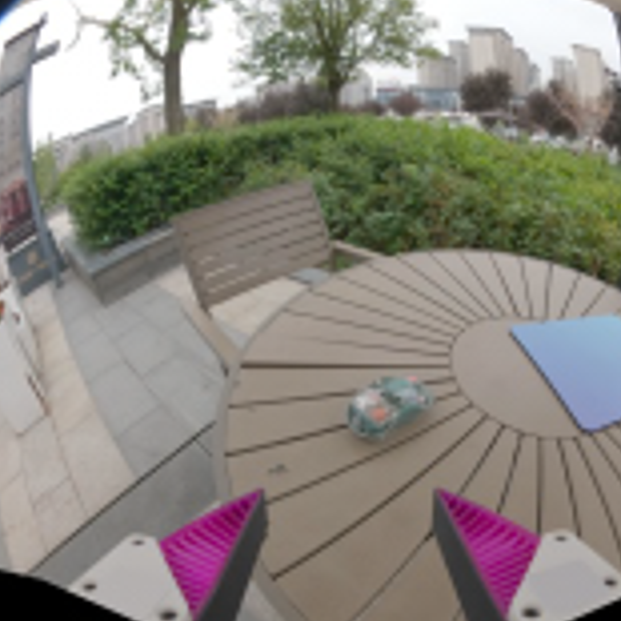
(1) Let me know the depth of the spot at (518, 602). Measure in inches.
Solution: That's 2.0 in.
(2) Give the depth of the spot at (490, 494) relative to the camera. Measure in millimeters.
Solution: Somewhere near 252 mm.
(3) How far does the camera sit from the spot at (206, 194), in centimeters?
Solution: 331.8 cm or so.
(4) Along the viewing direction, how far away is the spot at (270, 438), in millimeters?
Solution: Somewhere near 350 mm.
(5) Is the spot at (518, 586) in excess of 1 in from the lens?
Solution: yes
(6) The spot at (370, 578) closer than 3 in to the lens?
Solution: no
